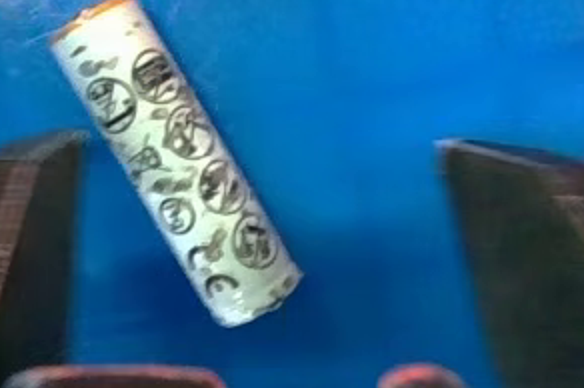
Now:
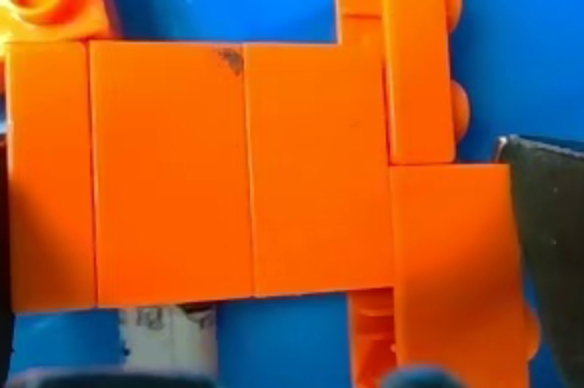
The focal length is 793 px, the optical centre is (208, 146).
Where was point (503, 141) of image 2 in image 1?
on the gripper
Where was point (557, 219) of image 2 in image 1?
on the gripper
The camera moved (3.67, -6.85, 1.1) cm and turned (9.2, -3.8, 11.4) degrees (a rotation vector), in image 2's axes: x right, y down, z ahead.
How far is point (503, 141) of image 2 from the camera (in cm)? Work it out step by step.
In image 1: it moves with the camera, so can't triangulate
Depth: about 10.1 cm
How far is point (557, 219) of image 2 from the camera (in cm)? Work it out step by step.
In image 1: it moves with the camera, so can't triangulate
Depth: about 8.9 cm
